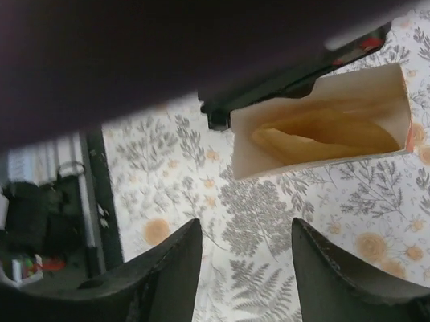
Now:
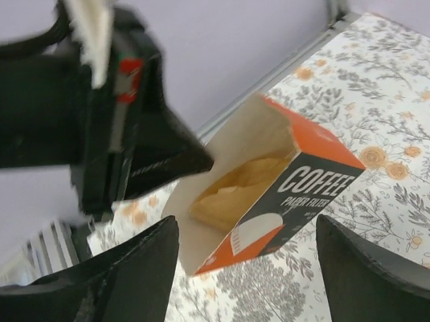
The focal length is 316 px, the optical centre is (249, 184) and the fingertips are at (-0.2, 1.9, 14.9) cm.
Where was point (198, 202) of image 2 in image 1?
[265, 130]
